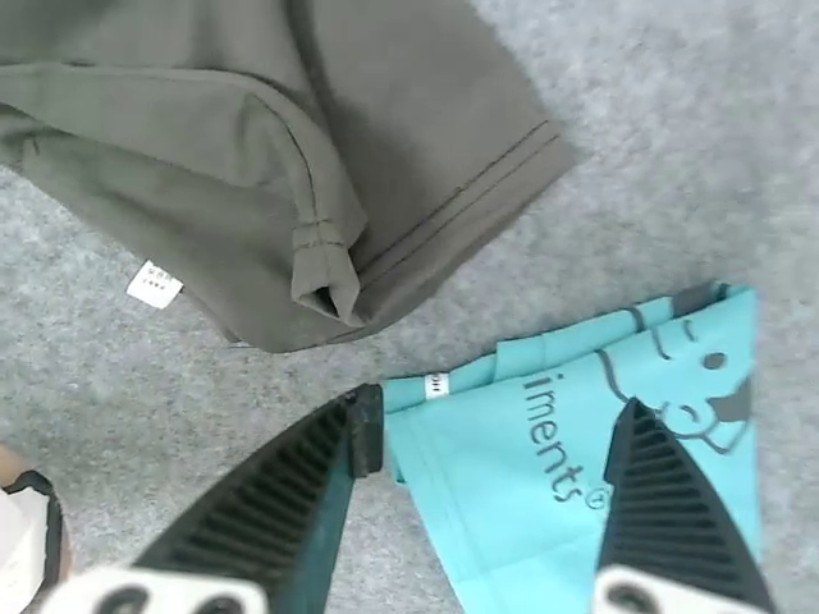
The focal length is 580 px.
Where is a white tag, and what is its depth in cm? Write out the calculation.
Location: (155, 285)
Opposite edges: (145, 302), (165, 271)
Apparent size = sqrt((165 - 145)^2 + (302 - 271)^2) = 37 px
Actual size ≈ 1.5 cm
Depth = focal length * actual size / apparent size = 580 * 1.5 / 37 = 23.5 cm
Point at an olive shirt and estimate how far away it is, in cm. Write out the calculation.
Location: (193, 142)
Opposite edges: (23, 175), (559, 175)
Apparent size = 559 - 23 = 536 px
Actual size ≈ 20.1 cm
Depth = focal length * actual size / apparent size = 580 * 20.1 / 536 = 21.8 cm
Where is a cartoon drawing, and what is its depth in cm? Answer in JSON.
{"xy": [678, 385], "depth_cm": 25.6}
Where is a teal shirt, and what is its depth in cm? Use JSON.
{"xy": [486, 513], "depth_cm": 25.8}
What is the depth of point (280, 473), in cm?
9.9
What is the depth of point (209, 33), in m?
0.200
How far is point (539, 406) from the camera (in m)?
0.250
